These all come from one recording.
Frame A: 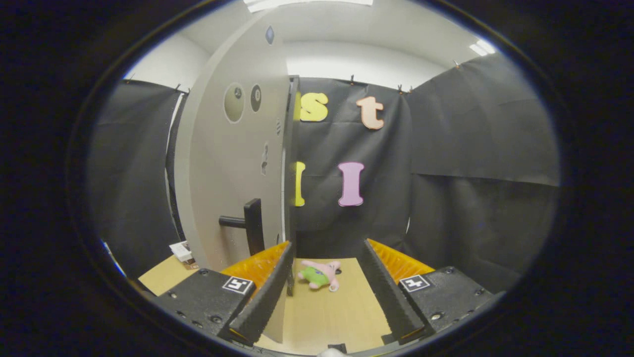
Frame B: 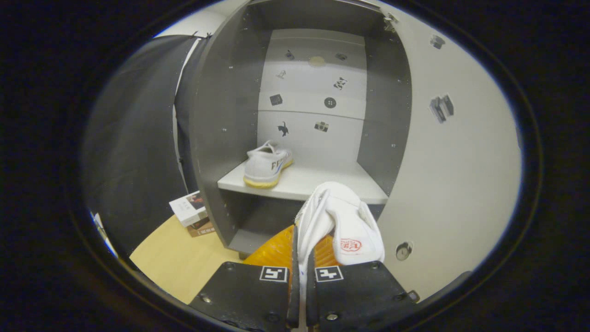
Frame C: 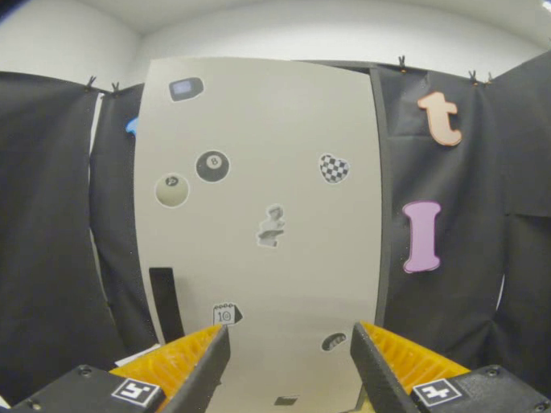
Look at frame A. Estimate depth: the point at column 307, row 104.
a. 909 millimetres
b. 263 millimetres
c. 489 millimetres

a. 909 millimetres

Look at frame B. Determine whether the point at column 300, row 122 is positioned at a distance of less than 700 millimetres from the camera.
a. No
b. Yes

b. Yes

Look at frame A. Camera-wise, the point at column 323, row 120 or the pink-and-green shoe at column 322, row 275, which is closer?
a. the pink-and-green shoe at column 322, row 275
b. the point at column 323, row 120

a. the pink-and-green shoe at column 322, row 275

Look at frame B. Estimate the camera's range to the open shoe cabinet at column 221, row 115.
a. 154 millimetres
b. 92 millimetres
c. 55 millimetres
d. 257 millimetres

d. 257 millimetres

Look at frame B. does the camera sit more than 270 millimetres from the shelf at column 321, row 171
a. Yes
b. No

a. Yes

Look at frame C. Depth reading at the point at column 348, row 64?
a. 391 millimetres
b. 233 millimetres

a. 391 millimetres

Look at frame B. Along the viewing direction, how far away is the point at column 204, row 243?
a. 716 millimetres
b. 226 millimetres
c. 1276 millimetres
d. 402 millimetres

d. 402 millimetres

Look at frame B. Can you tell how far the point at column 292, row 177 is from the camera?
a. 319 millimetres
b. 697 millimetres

a. 319 millimetres

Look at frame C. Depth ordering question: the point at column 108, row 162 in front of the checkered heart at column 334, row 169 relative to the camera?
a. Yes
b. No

b. No

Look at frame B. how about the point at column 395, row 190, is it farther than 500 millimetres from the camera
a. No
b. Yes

a. No

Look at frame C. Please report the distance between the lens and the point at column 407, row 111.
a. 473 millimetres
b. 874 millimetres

b. 874 millimetres

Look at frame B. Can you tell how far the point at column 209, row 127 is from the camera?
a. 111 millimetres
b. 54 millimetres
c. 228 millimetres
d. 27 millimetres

c. 228 millimetres

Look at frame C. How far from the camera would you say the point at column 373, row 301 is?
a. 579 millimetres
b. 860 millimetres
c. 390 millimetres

c. 390 millimetres

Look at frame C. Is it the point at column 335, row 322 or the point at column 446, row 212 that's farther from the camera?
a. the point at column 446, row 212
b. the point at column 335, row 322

a. the point at column 446, row 212

